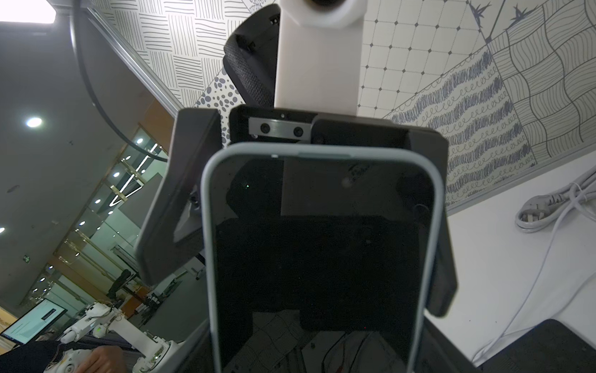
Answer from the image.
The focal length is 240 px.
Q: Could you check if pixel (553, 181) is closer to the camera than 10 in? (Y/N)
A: N.
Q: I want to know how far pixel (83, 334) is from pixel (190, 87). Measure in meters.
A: 0.763 m.
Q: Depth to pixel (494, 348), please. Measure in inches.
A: 12.4 in.
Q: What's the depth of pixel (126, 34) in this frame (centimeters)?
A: 67.9 cm.
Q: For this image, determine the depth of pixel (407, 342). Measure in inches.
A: 3.2 in.
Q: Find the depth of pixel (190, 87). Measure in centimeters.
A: 69.8 cm.
